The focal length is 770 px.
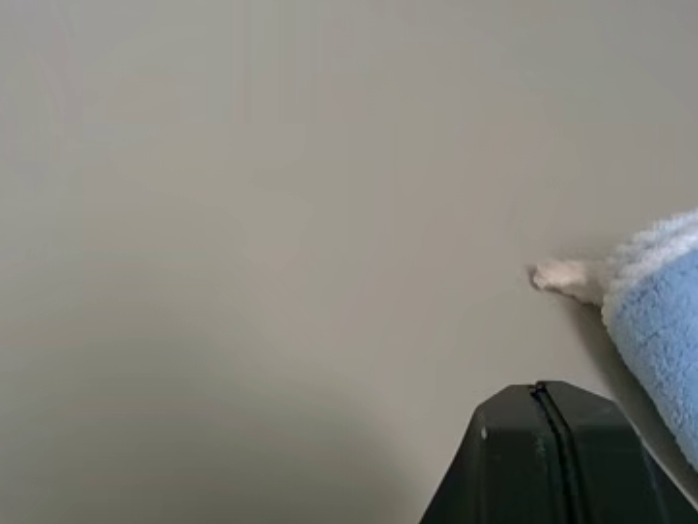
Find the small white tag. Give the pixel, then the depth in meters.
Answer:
(565, 281), 0.219 meters

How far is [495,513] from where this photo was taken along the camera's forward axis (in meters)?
0.062

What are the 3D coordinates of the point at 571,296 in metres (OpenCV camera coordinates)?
(0.066, 0.010, 0.220)

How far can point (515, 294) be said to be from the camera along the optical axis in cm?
21.3

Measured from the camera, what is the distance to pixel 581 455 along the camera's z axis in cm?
6.7

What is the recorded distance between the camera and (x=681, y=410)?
0.593 ft

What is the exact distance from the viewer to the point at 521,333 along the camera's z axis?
0.200m

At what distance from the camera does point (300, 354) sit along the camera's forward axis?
172 mm

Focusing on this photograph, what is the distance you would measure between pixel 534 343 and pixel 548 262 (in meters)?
0.039

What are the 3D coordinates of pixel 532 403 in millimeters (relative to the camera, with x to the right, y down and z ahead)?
(20, 15, 80)

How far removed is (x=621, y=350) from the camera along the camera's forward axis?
0.649 ft

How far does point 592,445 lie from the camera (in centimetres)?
6.9
